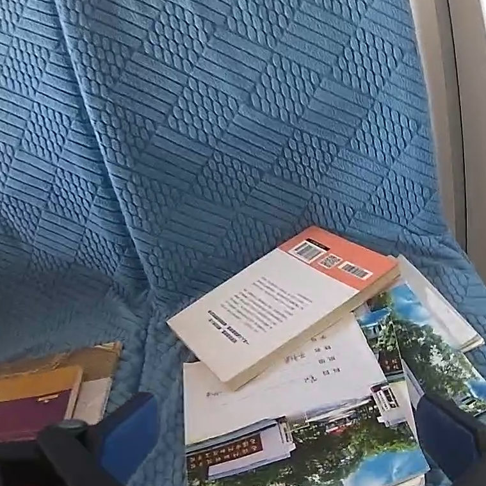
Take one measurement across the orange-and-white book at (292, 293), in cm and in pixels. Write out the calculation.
Real size ≈ 19.6 cm
Endpoints: (197, 357), (362, 247)
Size in pixels = √((362 - 197)² + (357 - 247)²) = 198 px
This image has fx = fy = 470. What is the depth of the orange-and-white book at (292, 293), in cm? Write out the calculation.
Depth = focal length · real size / size in pixels = 470 · 19.6 / 198 = 46.5 cm
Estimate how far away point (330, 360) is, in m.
0.385
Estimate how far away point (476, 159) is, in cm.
56.4
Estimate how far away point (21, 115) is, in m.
0.443
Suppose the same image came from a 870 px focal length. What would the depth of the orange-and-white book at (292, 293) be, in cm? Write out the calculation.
Depth = focal length · real size / size in pixels = 870 · 19.6 / 198 = 86.1 cm
